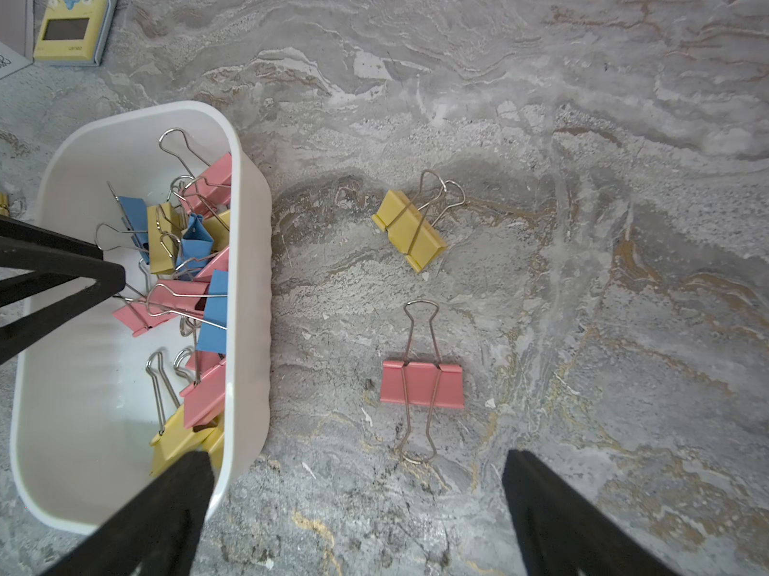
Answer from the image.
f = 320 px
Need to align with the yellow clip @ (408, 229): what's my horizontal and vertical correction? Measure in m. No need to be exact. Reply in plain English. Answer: Just 0.03 metres right and 0.02 metres up.
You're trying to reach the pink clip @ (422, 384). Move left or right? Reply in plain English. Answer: Right, I think.
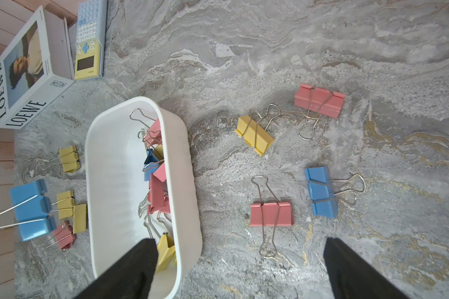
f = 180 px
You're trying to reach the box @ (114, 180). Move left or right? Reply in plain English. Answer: Left, I think.
